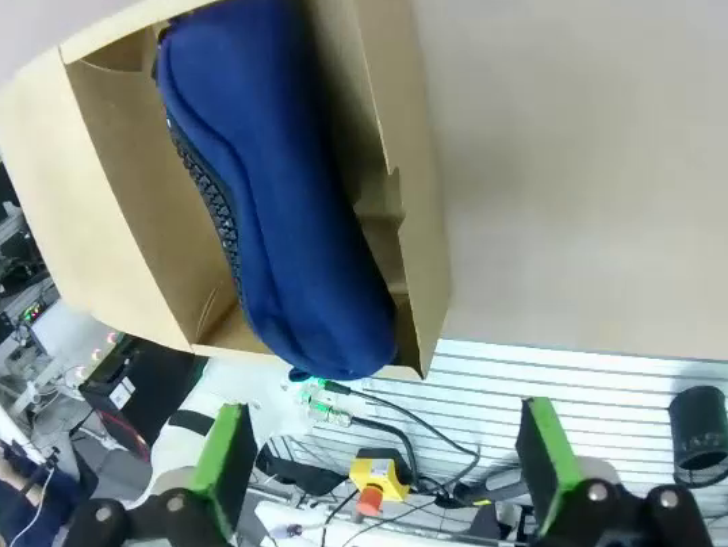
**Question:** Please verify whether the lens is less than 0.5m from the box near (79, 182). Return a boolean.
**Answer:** True

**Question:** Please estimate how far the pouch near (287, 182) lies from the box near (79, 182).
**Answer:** 0.183m

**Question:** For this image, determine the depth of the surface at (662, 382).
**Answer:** 0.495m

